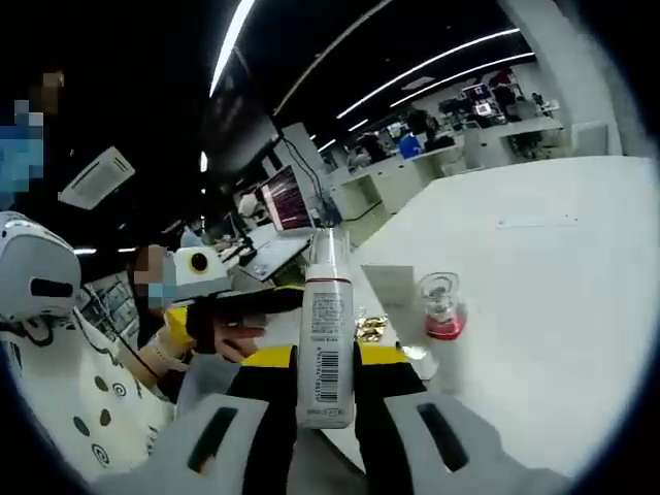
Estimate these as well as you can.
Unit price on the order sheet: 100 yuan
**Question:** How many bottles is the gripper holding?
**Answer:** Just one

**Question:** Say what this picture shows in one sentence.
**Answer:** A black and yellow gripper holds a white bottle with a clear cap over a white table in an office-like room.

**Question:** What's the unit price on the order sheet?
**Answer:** The unit price is 100 yuan.

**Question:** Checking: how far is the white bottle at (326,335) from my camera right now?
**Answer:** 103 mm

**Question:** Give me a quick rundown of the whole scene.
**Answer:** A wrist or hand-held camera with a fisheye view looks down a gripper holding a white bottle with a barcode label. A small clear container with something red at its base and a shiny gold item sit on the white table beyond it. To the left are a person's hand and other gripper-like gear, with desks and ceiling strip lights in the background.

